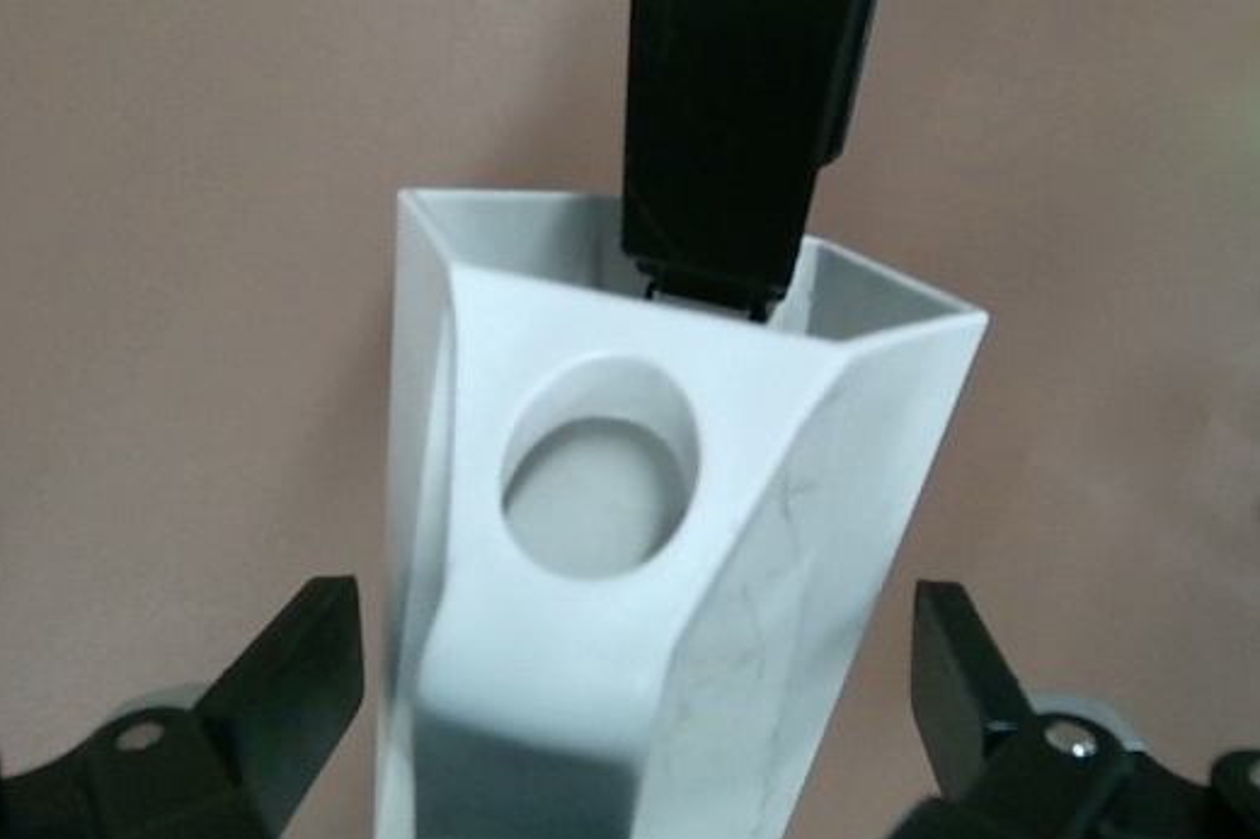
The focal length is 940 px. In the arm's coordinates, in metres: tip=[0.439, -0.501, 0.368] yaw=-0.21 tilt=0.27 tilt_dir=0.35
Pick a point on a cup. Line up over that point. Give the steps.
Cup: pixel (667, 590)
Going straight down, the gripper lands at: (636, 637)
Gap right in the picture ~ -0.001 m
Gap up in the picture ~ 0.016 m
Picture right, in the arm's axes = (cos(yaw), sin(yaw)) = (cos(-0.21), sin(-0.21)) = (0.978, -0.208)
Picture up, in the arm's axes = (-sin(yaw), cos(yaw)) = (0.208, 0.978)
Move = gap right * picture right + gap up * picture up = -0.001 * (0.978, -0.208) + 0.016 * (0.208, 0.978) = (0.002, 0.016) m
Target = tip + move = (0.439, -0.501) + (0.002, 0.016) = (0.441, -0.485) m
Length of the move = sqrt(0.002**2 + 0.016**2) = 0.016 m
Lined up already (within 0.02 m)? 0.016 < 0.02, so yes
